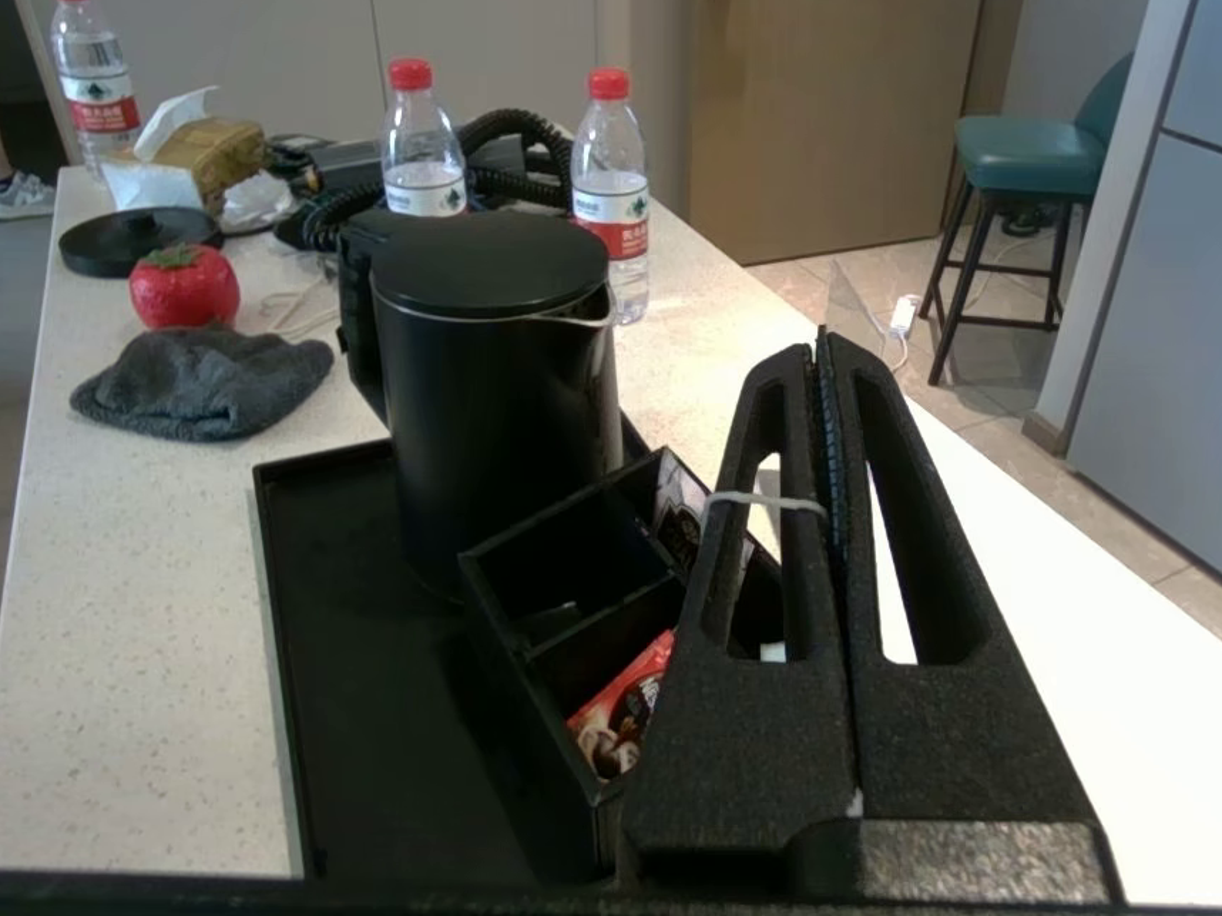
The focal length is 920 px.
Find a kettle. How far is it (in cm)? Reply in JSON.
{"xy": [474, 291], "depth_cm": 43.0}
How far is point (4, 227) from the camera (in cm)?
311.1
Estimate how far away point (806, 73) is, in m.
2.716
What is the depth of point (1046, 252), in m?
2.853
